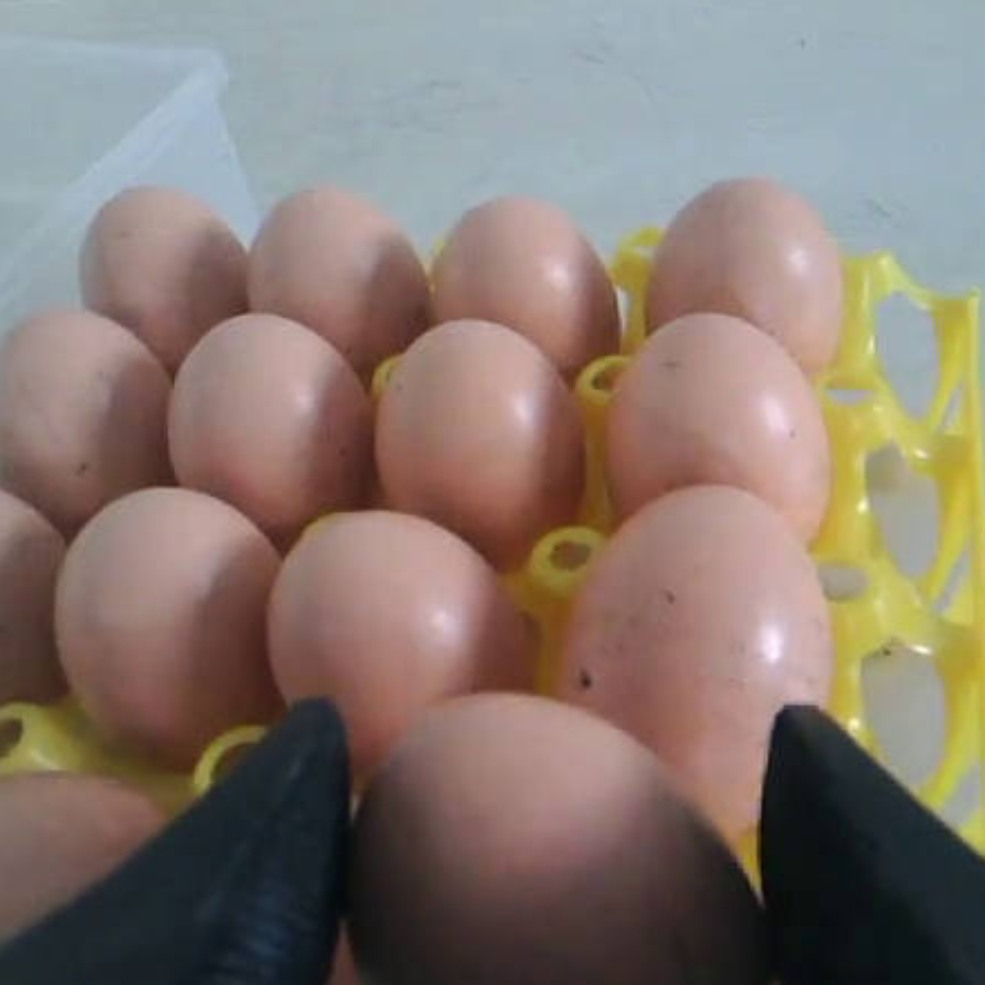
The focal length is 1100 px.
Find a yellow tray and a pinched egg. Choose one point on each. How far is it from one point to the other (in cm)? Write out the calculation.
Yellow tray: at (950, 444), depth ≈ 23.8 cm
Pinched egg: at (549, 892), depth ≈ 9.5 cm
Gap in the image plane ≈ 9.5 cm
Depth gap = 23.8 − 9.5 = 14.3 cm
Total distance = √(gap in the image plane² + depth gap²) = √(9.5² + 14.3²) = 17.2 cm
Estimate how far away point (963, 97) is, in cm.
38.2
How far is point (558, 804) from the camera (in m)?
0.098
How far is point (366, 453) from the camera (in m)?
0.242
